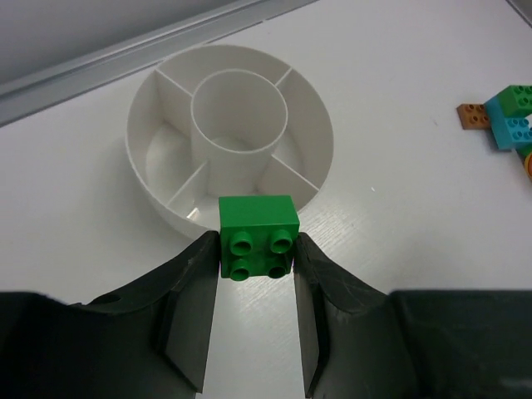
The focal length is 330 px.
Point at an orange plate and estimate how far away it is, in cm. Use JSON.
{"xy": [474, 115], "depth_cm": 39.1}
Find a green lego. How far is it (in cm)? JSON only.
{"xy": [258, 224], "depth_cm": 12.6}
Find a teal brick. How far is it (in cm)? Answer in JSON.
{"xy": [511, 130], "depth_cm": 37.3}
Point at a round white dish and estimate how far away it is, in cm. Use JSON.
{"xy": [141, 125], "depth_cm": 24.9}
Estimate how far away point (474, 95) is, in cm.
41.6
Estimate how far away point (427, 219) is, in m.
0.346
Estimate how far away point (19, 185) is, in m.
0.275
